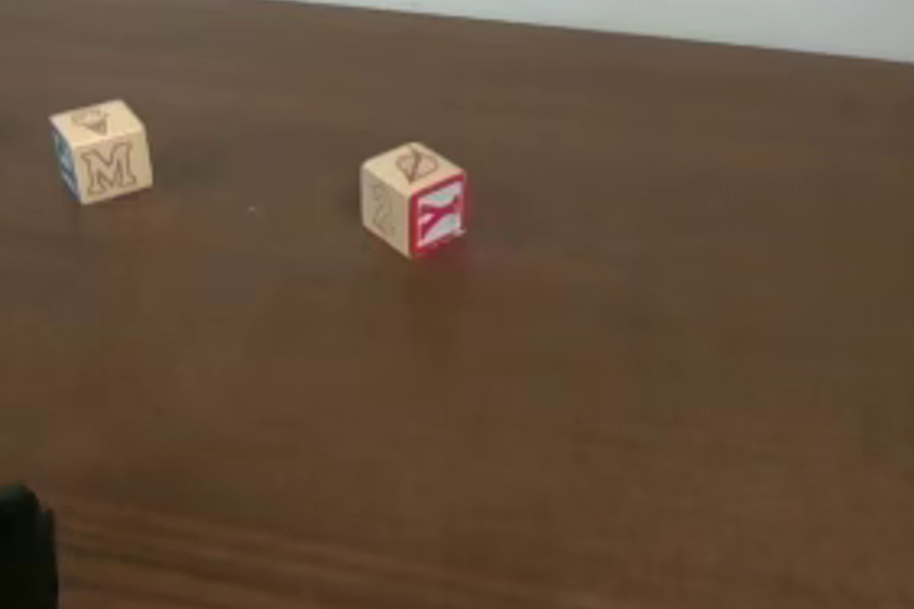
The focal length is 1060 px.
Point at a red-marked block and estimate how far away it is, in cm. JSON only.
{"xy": [413, 195], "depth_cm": 40.4}
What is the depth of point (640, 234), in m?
0.44
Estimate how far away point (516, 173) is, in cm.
48.4
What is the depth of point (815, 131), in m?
0.54
